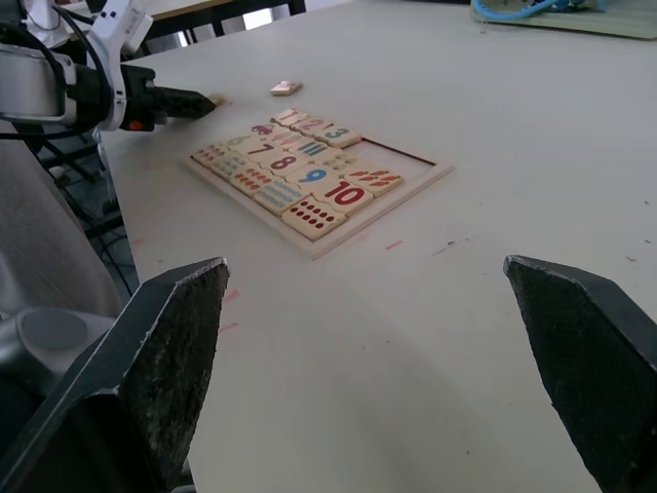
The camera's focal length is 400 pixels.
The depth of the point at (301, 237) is two hundred forty-three millimetres.
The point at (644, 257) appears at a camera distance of one hundred eighty-eight millimetres.
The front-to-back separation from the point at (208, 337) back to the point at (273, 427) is sixty-seven millimetres.
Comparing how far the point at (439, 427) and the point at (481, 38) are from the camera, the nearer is the point at (439, 427).
